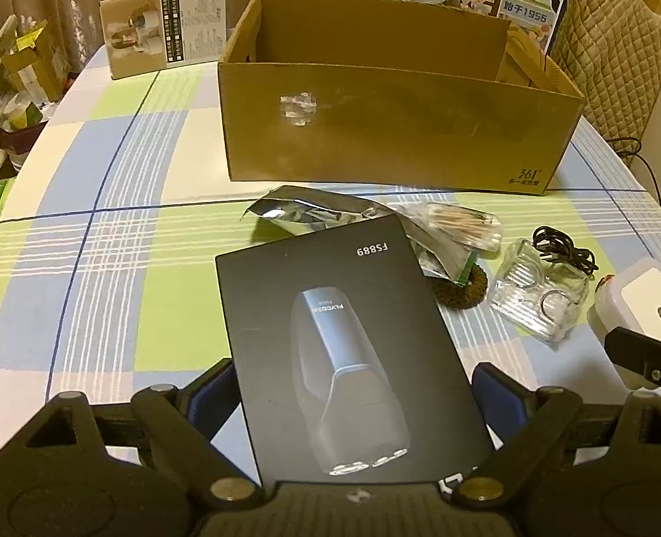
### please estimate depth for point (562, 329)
about 0.304 m

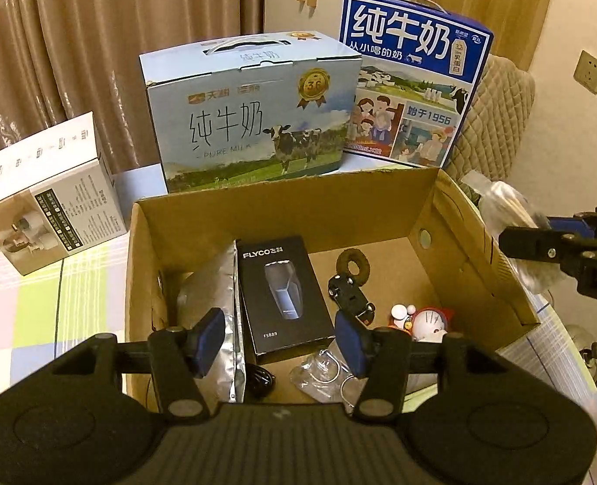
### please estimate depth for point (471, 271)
about 0.315 m

